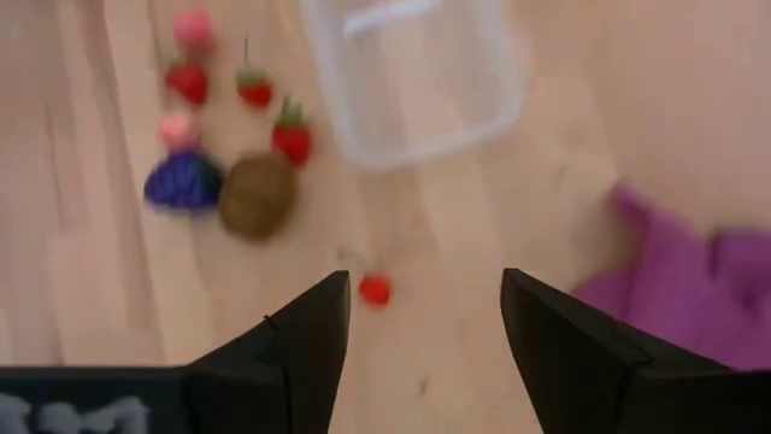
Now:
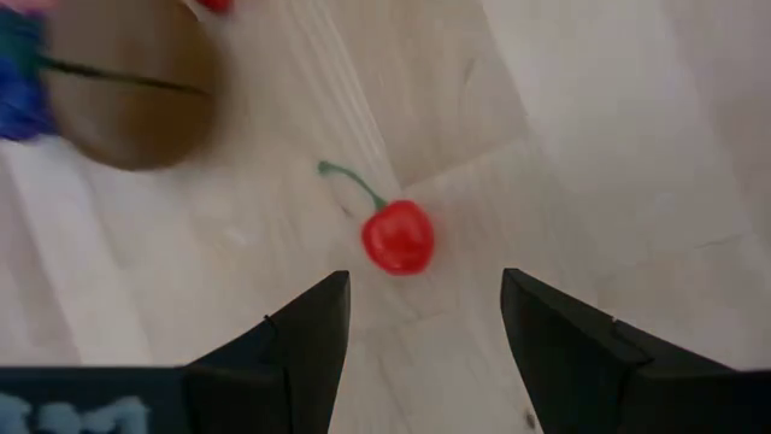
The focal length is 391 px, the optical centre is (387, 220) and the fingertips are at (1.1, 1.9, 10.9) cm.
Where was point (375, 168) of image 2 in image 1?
[364, 255]
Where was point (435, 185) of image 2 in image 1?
[394, 267]
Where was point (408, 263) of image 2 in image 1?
[379, 301]
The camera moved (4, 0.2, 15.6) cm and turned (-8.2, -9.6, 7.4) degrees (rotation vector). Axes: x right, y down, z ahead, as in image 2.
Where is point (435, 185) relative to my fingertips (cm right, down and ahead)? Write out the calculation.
Same point in image 1: (394, 267)
Lens distortion: small
Corrected for the turn = (394, 267) rotated by (8.2, 9.6, -7.4) degrees = (462, 206)
Parallax in x = 462 - 435 = 27 px
Pixels from centre = 462 - 387 = 75 px
Depth = (focal length * move right - pixels from centre * move ahead) / parallax = (391 * 4 - 75 * 15.6) / 27 = (1564 - 1170) / 27 = 394 / 27 = 14.6 cm
Right of the camera = (x - centre x) * depth / focal length = (435 - 387) * 14.6 / 391 = 1.8 cm
Down from the camera = (y - centre y) * depth / focal length = (185 - 220) * 14.6 / 391 = -1.3 cm
From the fingertips = (right, down, depth) - fingertips = (1.8, -1.3, 14.6) - (1.1, 1.9, 10.9) = (0.7, -3.2, 3.7) cm
Would closing now pinch that exact spot? no
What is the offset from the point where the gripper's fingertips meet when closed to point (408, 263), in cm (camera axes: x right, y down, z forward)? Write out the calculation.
Same point in image 1: (379, 301)
Lens distortion: small
Corrected for the turn = (379, 301) rotated by (8.2, 9.6, -7.4) degrees = (451, 241)
Parallax in x = 451 - 408 = 43 px
Pixels from centre = 451 - 387 = 64 px
Depth = (focal length * move right - pixels from centre * move ahead) / parallax = (391 * 4 - 64 * 15.6) / 43 = (1564 - 998.4) / 43 = 565.6 / 43 = 13.2 cm
Right of the camera = (x - centre x) * depth / focal length = (408 - 387) * 13.2 / 391 = 0.7 cm
Down from the camera = (y - centre y) * depth / focal length = (263 - 220) * 13.2 / 391 = 1.5 cm
From the fingertips = (right, down, depth) - fingertips = (0.7, 1.5, 13.2) - (1.1, 1.9, 10.9) = (-0.4, -0.4, 2.3) cm
Would closing now pinch that exact spot? no
